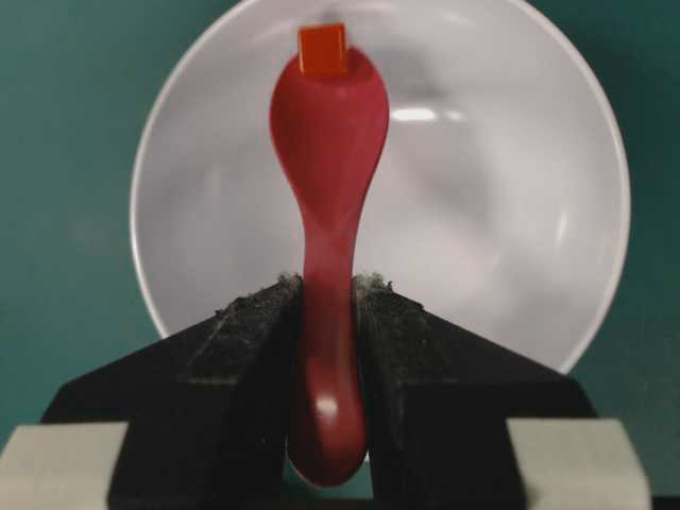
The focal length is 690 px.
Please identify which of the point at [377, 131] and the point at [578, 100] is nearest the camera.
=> That would be the point at [377, 131].
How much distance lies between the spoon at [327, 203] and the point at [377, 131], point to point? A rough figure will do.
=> About 2 cm.
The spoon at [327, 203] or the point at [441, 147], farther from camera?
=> I'd go with the point at [441, 147].
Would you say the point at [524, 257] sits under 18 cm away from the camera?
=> Nope.
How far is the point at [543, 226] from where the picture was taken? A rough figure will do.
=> 23 cm.
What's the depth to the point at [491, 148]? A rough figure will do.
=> Approximately 25 cm.
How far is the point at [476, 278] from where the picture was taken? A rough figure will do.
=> It's roughly 25 cm from the lens.
